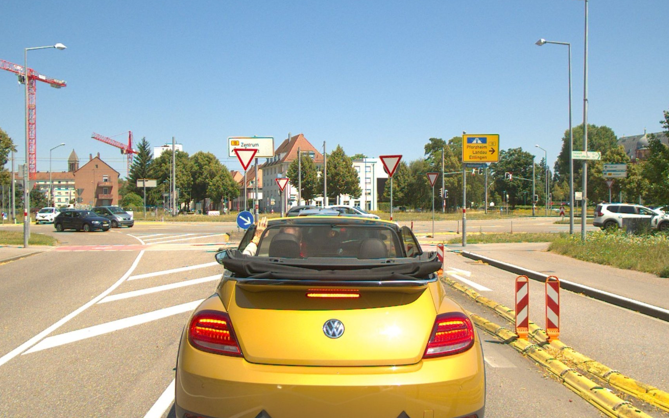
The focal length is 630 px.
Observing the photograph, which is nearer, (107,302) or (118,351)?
(118,351)

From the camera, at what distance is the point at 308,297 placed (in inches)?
135

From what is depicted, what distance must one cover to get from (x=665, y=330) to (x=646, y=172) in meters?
18.7

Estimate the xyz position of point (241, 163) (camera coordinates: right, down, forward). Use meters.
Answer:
(-3.08, -1.43, 20.85)

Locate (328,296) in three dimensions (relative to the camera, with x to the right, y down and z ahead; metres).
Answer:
(-0.04, 0.46, 3.50)

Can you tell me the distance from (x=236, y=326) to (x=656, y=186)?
2437cm

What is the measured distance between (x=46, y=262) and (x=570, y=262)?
622 inches

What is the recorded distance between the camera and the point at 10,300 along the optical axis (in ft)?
37.2

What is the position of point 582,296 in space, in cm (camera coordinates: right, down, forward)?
(447, 152, 1141)

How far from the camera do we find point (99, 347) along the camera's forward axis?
276 inches

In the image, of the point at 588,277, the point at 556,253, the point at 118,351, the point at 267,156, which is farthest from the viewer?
the point at 267,156

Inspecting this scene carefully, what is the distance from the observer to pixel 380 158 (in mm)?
21700

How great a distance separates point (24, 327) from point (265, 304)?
6.40 meters

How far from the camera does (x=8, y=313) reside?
384 inches

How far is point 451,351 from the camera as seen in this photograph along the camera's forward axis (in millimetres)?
3469

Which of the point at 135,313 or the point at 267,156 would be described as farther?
the point at 267,156

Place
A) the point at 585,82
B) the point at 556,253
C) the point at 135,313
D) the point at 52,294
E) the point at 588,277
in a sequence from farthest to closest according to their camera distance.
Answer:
the point at 585,82 → the point at 556,253 → the point at 588,277 → the point at 52,294 → the point at 135,313

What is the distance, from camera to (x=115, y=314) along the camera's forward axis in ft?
30.4

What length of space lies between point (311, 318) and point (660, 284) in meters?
10.7

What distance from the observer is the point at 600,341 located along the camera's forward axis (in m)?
7.45

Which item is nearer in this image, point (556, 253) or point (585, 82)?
point (556, 253)

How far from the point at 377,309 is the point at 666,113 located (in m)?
24.1

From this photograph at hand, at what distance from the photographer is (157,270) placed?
52.7 ft
